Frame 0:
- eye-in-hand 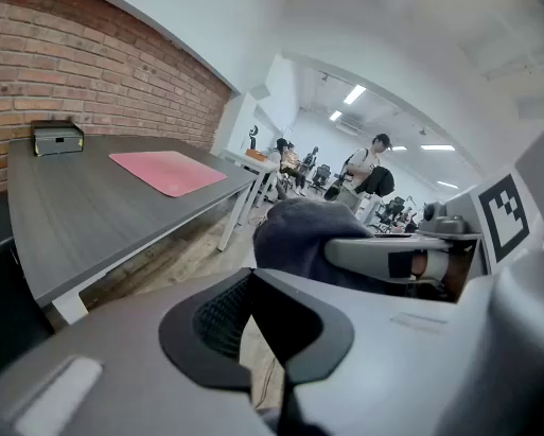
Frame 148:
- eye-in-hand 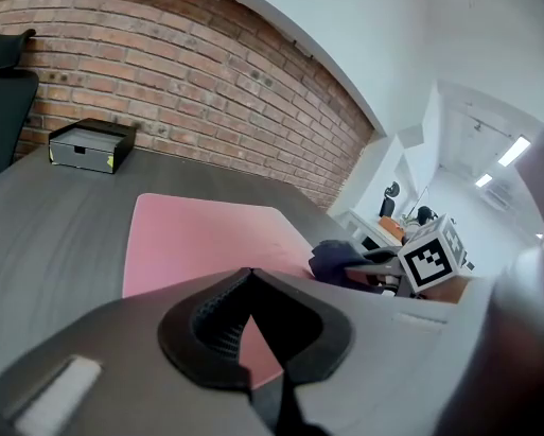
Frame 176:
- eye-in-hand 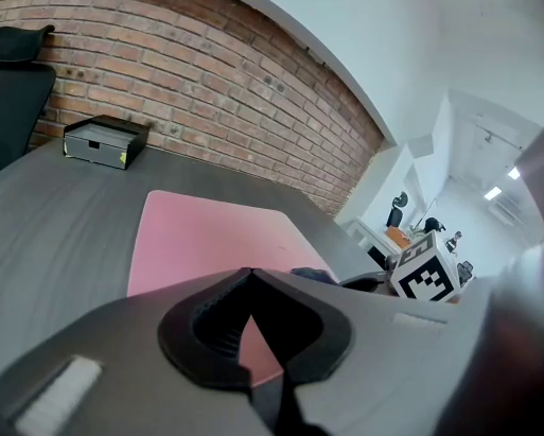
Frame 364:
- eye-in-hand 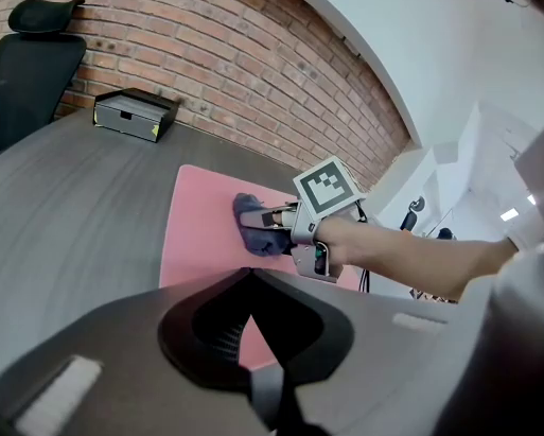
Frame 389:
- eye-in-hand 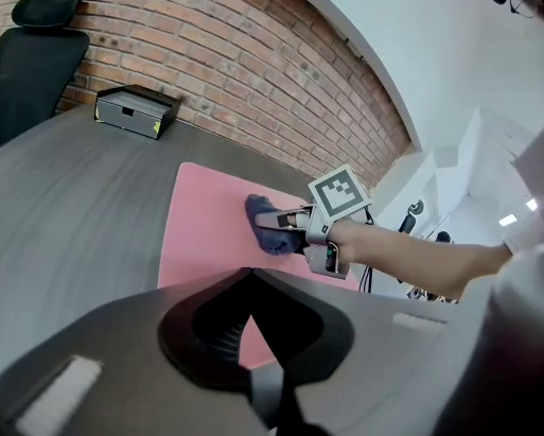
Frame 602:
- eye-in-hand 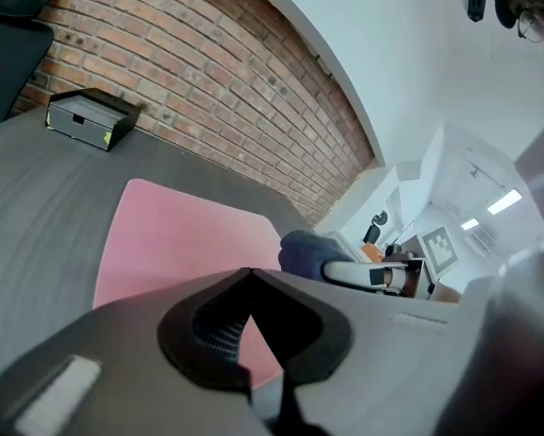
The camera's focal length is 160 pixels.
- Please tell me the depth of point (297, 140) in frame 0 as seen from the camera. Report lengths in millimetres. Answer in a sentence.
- That's 5133 millimetres.
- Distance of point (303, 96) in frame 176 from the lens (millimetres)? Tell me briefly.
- Around 650 millimetres.
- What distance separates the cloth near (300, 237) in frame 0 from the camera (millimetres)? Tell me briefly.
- About 154 millimetres from the camera.
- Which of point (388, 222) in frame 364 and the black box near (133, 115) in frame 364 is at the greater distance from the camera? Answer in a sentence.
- Point (388, 222) in frame 364, it's more distant.
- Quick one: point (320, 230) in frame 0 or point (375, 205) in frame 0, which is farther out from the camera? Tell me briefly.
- Looks like point (375, 205) in frame 0.
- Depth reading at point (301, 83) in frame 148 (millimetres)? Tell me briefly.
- About 628 millimetres.
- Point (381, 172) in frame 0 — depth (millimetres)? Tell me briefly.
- 1455 millimetres, roughly.
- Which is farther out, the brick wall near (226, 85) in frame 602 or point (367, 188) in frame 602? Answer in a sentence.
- The farther one is point (367, 188) in frame 602.
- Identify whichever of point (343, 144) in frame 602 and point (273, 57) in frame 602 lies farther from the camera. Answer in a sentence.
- I'd go with point (343, 144) in frame 602.
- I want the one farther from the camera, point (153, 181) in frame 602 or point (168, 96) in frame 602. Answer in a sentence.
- Point (168, 96) in frame 602 is the more distant one.
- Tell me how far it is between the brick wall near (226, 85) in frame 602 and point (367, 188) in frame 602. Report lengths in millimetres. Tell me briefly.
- roughly 1313 millimetres
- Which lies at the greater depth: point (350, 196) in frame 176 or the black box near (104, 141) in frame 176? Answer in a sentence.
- Point (350, 196) in frame 176 is the more distant one.
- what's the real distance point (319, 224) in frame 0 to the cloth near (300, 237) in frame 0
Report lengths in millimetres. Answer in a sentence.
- My estimate is 21 millimetres.
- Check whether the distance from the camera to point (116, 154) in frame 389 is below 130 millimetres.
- No.
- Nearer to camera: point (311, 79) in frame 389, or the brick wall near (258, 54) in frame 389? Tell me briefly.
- the brick wall near (258, 54) in frame 389
